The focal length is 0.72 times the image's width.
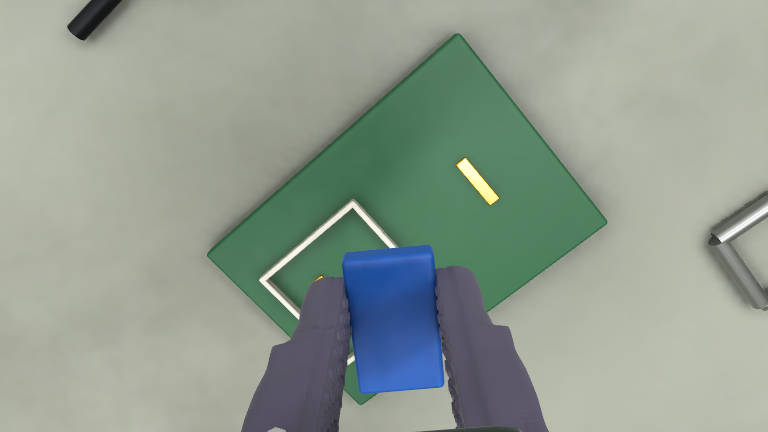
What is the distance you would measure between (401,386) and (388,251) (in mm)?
42

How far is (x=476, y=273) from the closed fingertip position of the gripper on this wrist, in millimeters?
152

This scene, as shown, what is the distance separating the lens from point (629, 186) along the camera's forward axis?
307mm

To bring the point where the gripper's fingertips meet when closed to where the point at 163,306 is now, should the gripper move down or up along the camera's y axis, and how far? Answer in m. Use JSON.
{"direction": "down", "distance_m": 0.029}

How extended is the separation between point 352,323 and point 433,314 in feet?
0.077

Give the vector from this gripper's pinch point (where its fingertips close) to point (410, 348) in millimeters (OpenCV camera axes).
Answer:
(5, 14, -4)

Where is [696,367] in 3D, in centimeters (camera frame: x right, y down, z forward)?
(19.1, 9.2, 34.0)

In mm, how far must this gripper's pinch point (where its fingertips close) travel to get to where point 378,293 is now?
10

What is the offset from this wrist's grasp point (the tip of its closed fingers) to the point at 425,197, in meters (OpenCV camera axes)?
(0.019, -0.034, 0.131)

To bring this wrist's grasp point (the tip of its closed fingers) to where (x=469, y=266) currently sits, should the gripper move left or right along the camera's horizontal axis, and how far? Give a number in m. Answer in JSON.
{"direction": "right", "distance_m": 0.045}

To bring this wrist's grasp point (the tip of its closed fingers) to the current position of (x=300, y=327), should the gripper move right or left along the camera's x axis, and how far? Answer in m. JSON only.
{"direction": "left", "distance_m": 0.023}

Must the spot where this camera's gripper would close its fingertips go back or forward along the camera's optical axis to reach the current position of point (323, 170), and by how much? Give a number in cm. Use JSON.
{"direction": "forward", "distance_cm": 12.7}

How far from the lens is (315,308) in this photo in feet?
0.476

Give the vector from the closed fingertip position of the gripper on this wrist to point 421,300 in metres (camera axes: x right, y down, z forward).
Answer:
(0.008, 0.000, -0.008)

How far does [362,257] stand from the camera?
0.156 meters

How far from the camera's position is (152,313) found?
33.3cm

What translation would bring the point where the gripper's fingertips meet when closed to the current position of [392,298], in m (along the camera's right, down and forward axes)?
(0.000, -0.001, -0.009)

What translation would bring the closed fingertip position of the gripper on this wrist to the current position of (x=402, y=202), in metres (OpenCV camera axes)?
(0.007, -0.032, 0.131)

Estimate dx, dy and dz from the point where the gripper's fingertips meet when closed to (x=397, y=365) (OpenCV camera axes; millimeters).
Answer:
(1, 20, -2)

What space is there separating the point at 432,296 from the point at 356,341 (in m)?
0.026
